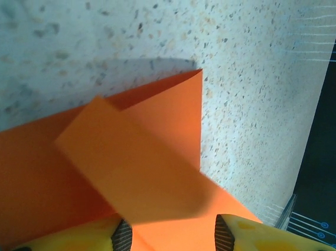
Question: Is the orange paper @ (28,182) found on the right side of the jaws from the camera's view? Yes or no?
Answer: no

